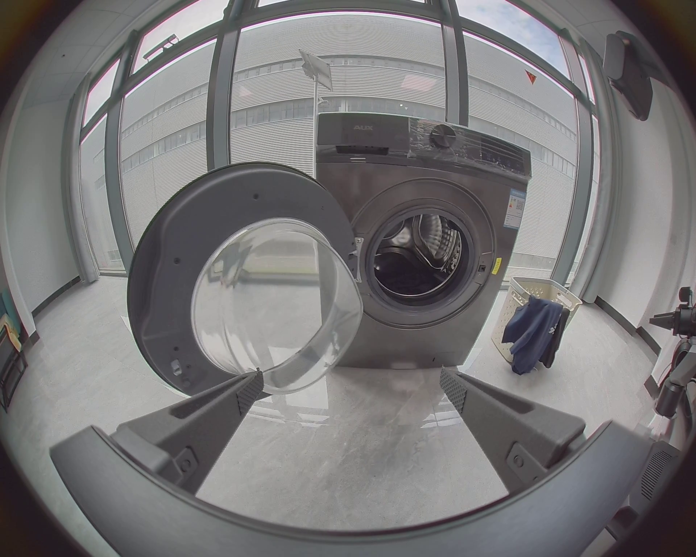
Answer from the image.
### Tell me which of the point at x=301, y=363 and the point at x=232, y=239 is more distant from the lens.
The point at x=301, y=363

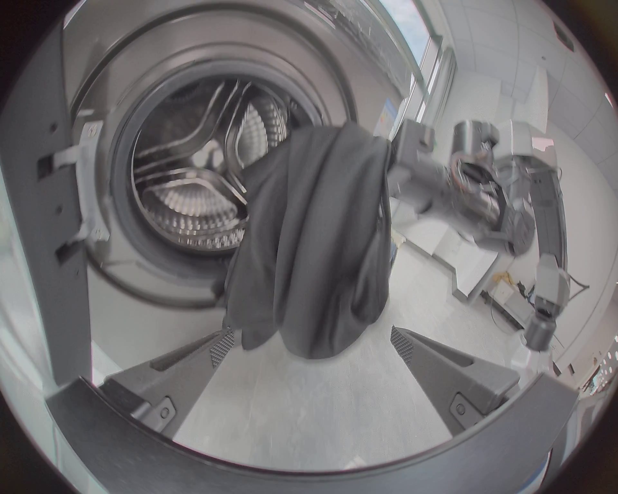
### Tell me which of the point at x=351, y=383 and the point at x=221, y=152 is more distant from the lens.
The point at x=351, y=383

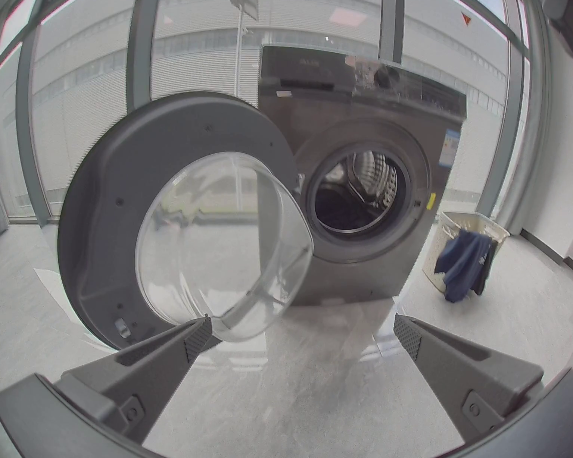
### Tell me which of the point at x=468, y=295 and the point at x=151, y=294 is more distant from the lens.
The point at x=468, y=295

